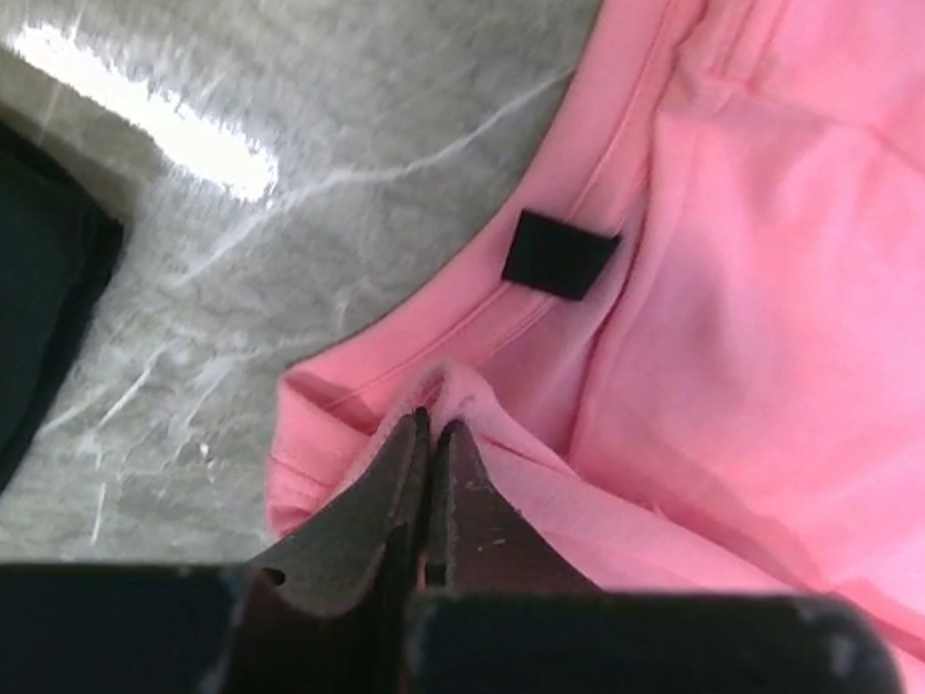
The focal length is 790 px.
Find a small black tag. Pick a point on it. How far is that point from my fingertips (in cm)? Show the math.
Where the fingertips would meet: pixel (439, 436), depth ~ 14.9 cm
Small black tag: pixel (558, 255), depth ~ 16.9 cm
Forward = object depth - fingertip depth = 16.9 - 14.9 = 2.0 cm
Right of the fingertips ~ 2.5 cm
Down from the fingertips ~ -3.7 cm
Distance = sqrt(forward**2 + right**2 + down**2) = sqrt(2.0**2 + 2.5**2 + (-3.7)**2) = 4.9 cm
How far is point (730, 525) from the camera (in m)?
0.21
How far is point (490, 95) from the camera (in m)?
0.15
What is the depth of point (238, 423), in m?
0.19
